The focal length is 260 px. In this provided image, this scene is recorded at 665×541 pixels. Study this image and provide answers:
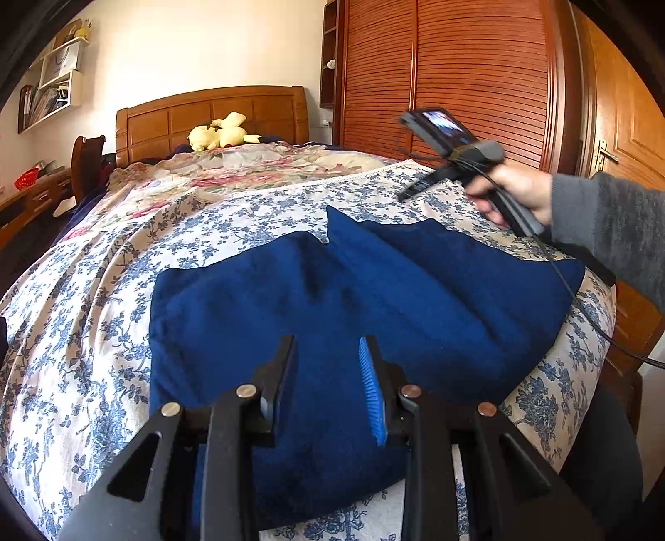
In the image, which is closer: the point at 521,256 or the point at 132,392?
the point at 132,392

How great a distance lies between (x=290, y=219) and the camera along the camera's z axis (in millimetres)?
506

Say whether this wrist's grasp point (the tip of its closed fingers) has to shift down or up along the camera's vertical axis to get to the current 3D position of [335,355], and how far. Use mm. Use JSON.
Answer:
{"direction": "down", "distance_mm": 28}

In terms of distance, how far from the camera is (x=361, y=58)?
1145 mm

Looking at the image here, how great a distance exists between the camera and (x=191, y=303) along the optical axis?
0.769 feet

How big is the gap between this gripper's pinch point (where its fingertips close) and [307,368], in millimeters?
70

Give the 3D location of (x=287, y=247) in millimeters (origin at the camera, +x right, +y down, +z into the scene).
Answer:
(-56, -38, 331)

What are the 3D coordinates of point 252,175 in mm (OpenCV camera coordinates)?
(-313, -403, 925)

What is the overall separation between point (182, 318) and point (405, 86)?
1.340 meters

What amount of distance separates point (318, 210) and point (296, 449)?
489 millimetres

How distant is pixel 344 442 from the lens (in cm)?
13.0

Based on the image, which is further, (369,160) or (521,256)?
(369,160)

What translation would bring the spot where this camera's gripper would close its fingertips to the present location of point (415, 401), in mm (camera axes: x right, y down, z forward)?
(27, 4, -60)

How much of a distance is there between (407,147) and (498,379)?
1228mm

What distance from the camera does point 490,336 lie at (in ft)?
0.564

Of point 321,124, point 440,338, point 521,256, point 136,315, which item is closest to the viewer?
point 440,338

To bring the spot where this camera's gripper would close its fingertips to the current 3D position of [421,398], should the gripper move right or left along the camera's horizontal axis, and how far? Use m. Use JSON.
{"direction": "right", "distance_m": 0.029}

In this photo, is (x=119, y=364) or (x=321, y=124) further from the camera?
(x=321, y=124)

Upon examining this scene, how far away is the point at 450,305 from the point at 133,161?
1.909 m

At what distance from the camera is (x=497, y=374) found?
148 mm

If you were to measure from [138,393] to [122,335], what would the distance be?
0.100 metres

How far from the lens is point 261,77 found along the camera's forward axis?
56.56 inches

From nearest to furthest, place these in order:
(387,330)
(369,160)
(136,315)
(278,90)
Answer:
(387,330)
(136,315)
(369,160)
(278,90)

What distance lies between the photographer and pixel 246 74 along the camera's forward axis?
1.373 metres

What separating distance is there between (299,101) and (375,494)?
2146 millimetres

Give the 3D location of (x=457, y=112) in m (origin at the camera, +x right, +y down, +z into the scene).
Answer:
(0.520, -0.674, 0.789)

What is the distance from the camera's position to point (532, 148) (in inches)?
22.90
